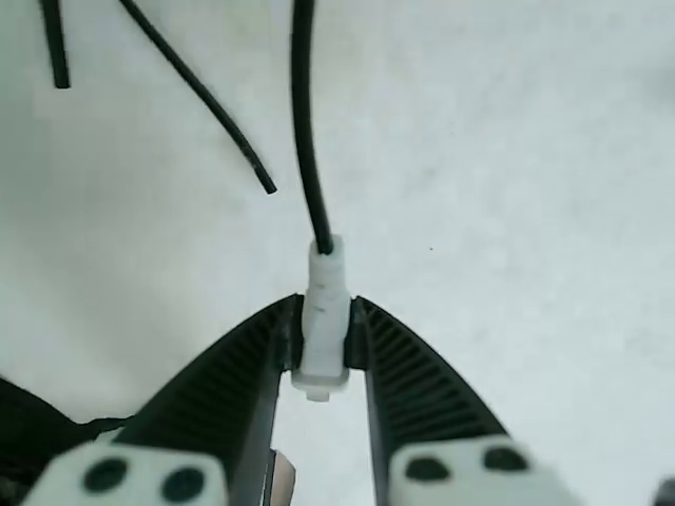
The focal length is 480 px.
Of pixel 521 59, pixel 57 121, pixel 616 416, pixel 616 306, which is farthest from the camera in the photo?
pixel 616 416

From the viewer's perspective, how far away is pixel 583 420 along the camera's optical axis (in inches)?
9.55

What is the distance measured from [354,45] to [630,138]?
0.336 ft

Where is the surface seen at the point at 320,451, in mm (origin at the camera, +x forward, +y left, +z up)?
(267, 6, -114)

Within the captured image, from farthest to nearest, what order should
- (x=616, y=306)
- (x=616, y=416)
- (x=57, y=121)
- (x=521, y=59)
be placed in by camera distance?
1. (x=616, y=416)
2. (x=616, y=306)
3. (x=57, y=121)
4. (x=521, y=59)

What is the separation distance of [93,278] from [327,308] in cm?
13.8

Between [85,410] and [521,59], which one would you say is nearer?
[521,59]

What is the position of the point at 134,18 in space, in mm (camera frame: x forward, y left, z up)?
(160, 65, 76)

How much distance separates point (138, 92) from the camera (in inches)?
6.78

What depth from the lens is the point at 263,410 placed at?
0.099 meters

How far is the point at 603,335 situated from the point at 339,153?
145mm

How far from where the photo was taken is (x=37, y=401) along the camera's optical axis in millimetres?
256

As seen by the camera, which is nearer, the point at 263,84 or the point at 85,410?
the point at 263,84

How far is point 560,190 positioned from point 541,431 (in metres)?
0.136

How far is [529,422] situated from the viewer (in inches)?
9.64

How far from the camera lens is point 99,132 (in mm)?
180

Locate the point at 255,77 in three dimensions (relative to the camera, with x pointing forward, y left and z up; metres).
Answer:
(0.167, 0.026, 0.059)

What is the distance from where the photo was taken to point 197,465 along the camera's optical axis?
0.075 m

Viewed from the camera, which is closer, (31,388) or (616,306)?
(616,306)

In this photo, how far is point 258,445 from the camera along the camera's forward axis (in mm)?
95

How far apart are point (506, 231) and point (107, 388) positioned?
211mm

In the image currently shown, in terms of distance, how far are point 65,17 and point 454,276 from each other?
6.81 inches

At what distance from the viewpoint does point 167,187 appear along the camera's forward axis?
0.625 feet
